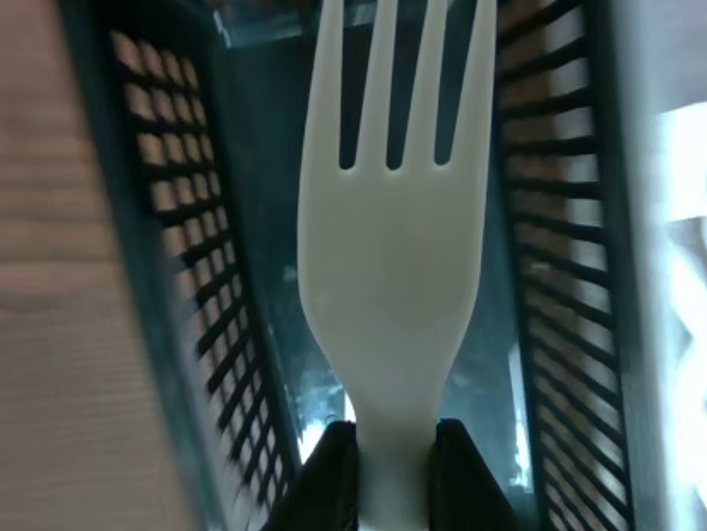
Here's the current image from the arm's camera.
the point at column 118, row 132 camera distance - 5.1 inches
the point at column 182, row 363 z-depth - 5.6 inches
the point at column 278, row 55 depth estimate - 7.9 inches
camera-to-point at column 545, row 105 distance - 6.5 inches
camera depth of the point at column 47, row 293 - 8.9 inches
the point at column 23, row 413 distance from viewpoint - 9.3 inches
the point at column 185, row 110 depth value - 6.7 inches
